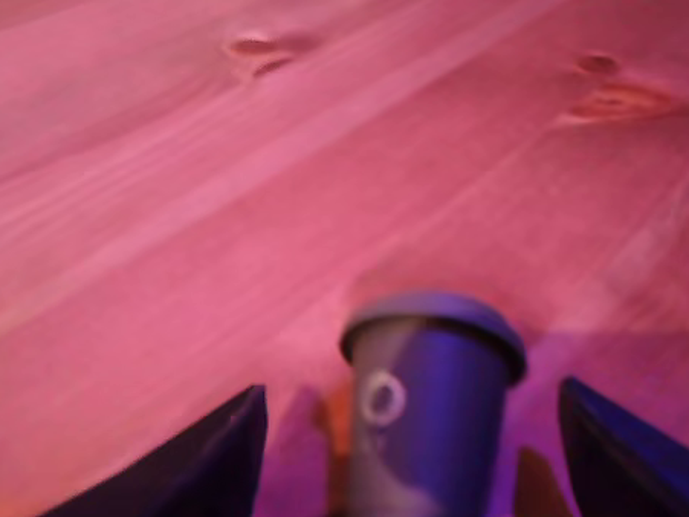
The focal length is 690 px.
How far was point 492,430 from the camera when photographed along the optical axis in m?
0.122

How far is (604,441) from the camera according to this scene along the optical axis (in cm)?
10.6

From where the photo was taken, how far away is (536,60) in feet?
0.848

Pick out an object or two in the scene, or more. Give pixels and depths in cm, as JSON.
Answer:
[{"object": "reddish wooden table", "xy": [194, 109], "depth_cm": 23.4}, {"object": "small dark capsule", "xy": [428, 432], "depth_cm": 11.4}]

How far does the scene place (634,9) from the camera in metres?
0.291

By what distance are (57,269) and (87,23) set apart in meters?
0.140

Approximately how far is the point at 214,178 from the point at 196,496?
122 millimetres

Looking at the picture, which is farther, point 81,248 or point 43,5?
point 43,5

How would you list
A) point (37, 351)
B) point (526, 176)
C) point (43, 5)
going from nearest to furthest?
point (37, 351), point (526, 176), point (43, 5)

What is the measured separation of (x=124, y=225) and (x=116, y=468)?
2.91 inches

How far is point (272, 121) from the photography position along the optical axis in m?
0.228

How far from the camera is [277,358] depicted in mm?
159

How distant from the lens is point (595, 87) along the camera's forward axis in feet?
0.801

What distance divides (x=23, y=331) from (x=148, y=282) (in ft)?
0.097

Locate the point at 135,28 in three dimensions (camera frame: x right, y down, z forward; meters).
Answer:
(-0.082, -0.090, 0.275)

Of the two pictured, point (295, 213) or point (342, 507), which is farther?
point (295, 213)

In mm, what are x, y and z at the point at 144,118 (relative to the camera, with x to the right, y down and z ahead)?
(-65, -46, 230)

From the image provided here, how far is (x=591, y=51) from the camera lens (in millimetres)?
264
